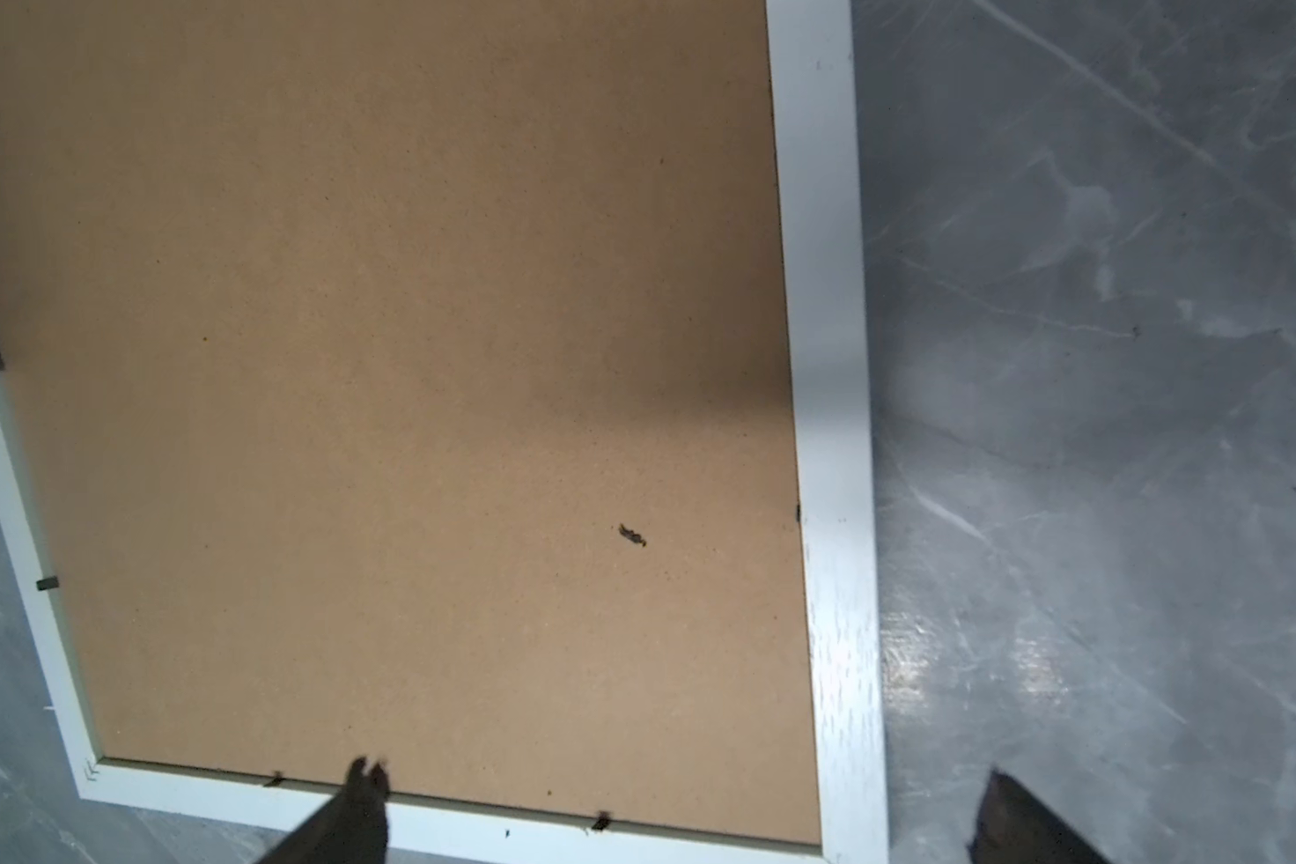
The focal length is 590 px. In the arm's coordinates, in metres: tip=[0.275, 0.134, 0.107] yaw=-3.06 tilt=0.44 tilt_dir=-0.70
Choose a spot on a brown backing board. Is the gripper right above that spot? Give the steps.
Brown backing board: at (371, 216)
Where the gripper would land: (765, 597)
Offset right in the picture: about -0.125 m
Offset up in the picture: about 0.109 m
Picture right, in the arm's axes = (cos(yaw), sin(yaw)) = (cos(-3.06), sin(-3.06)) = (-0.997, -0.082)
Picture up, in the arm's axes = (-sin(yaw), cos(yaw)) = (0.082, -0.997)
Move = offset right * picture right + offset up * picture up = -0.125 * (-0.997, -0.082) + 0.109 * (0.082, -0.997) = (0.134, -0.098) m
Goal = tip + move = (0.275, 0.134) + (0.134, -0.098) = (0.409, 0.036) m
Length of the move = sqrt(0.134^2 + (-0.098)^2) = 0.166 m
Lined up (within 0.02 m)? 0.166 >= 0.02, so no
